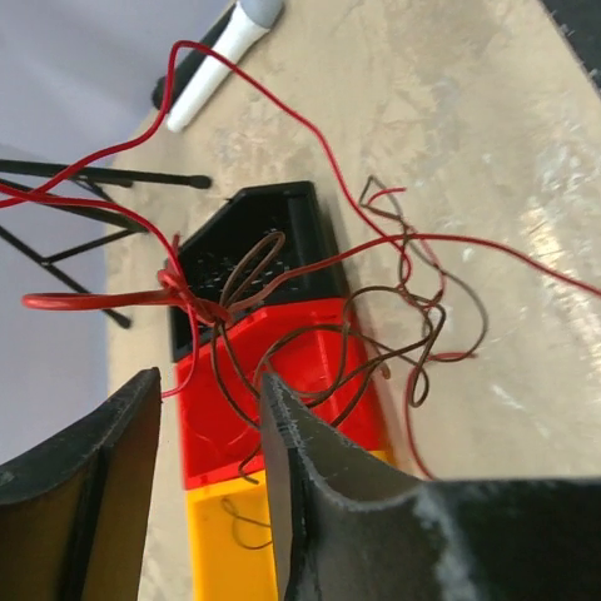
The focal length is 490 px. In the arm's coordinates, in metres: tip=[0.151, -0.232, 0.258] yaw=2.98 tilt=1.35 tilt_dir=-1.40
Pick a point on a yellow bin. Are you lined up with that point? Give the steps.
Yellow bin: at (229, 512)
Where the gripper would land if lowered vertically: (555, 425)
Offset right in the picture ≈ -0.262 m
Offset up in the picture ≈ -0.060 m
Picture right, in the arm's axes = (cos(yaw), sin(yaw)) = (cos(2.98), sin(2.98)) = (-0.987, 0.161)
Picture up, in the arm's axes = (-sin(yaw), cos(yaw)) = (-0.161, -0.987)
Move = offset right × picture right + offset up × picture up = -0.262 × (-0.987, 0.161) + (-0.060) × (-0.161, -0.987) = (0.268, 0.017) m
Goal = tip + move = (0.151, -0.232) + (0.268, 0.017) = (0.419, -0.215) m
Distance to move = √(0.268² + 0.017²) = 0.269 m
Lined up (within 0.02 m)? 0.269 ≥ 0.02, so no
